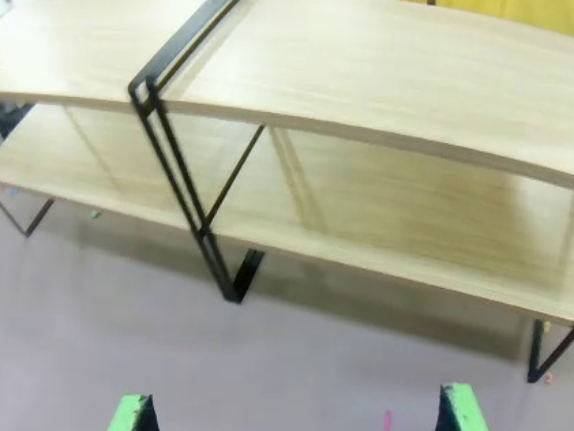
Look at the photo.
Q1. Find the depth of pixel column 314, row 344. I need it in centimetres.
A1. 59.6 centimetres

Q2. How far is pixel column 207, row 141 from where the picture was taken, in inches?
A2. 24.1 inches

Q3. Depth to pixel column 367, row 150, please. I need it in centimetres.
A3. 56.7 centimetres

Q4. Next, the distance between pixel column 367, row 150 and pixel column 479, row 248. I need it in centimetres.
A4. 17.7 centimetres

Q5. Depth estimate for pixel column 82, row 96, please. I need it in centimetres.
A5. 40.6 centimetres

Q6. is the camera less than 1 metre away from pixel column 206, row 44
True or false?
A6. True

